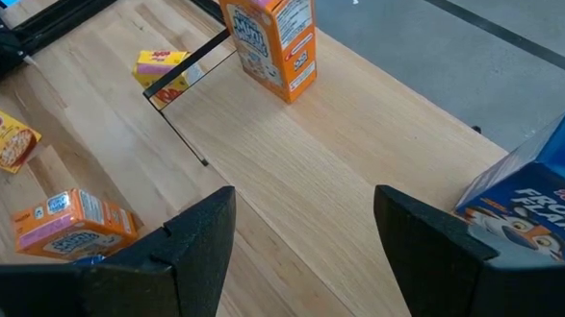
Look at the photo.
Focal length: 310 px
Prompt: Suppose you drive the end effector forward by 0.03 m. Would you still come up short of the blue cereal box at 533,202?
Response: yes

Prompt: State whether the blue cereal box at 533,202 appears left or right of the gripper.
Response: right

